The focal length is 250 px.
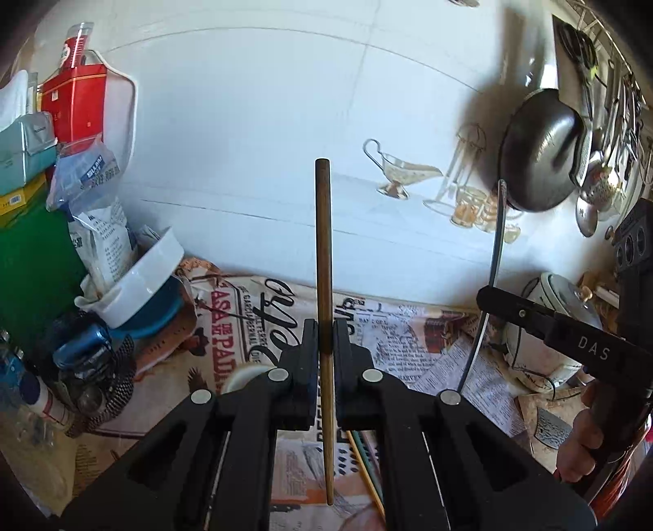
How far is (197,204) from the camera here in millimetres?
367

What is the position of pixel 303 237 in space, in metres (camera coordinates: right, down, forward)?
(-0.040, -0.042, 0.411)

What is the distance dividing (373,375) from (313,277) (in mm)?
386

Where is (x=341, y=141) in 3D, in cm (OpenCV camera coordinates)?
(2.0, -16.8, 31.8)

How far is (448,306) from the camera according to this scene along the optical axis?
1.678 ft

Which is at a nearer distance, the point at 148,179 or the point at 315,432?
the point at 315,432

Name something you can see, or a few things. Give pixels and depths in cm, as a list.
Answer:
- wooden chopstick [323,245]: 11.7 cm

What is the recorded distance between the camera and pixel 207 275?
41.5 centimetres

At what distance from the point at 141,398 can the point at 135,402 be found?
1.3cm

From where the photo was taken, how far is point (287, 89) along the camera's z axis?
0.887 feet

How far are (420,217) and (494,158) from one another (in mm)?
170

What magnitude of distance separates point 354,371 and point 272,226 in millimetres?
345

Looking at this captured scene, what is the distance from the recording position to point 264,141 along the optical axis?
0.31 m

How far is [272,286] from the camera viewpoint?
0.42 metres

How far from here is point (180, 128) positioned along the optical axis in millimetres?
288

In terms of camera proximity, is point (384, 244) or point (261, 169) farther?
point (384, 244)

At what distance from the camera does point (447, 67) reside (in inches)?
9.45

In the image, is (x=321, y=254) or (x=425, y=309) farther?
(x=425, y=309)
